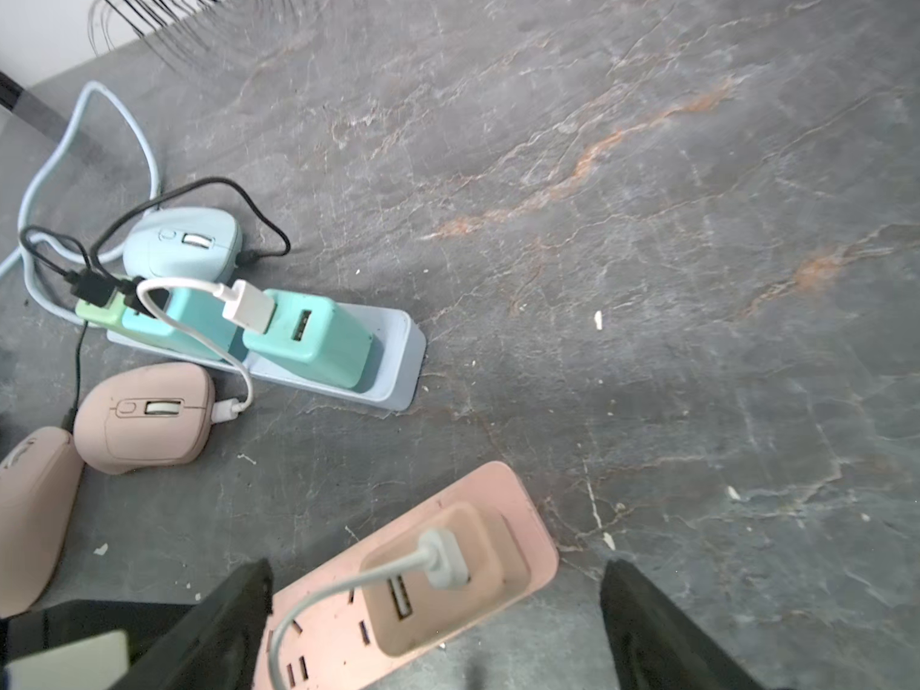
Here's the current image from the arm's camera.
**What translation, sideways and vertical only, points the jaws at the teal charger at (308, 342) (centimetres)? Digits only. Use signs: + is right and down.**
-5.0, -2.1

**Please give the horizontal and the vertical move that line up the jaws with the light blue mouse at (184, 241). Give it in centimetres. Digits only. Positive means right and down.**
-17.4, -2.6

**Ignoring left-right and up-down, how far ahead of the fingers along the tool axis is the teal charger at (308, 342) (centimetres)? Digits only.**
7.6

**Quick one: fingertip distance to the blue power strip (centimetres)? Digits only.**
10.7

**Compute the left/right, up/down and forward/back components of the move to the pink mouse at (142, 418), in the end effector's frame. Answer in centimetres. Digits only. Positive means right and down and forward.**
-17.1, 5.0, 13.0

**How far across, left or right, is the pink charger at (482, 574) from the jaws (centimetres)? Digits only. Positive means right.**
1.2

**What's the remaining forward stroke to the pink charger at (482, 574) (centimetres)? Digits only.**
0.8

